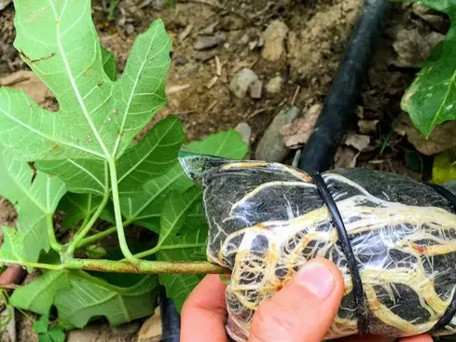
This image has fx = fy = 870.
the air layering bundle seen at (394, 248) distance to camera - 30.9cm
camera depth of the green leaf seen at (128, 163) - 36.5cm
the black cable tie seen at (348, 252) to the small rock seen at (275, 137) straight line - 14.8cm
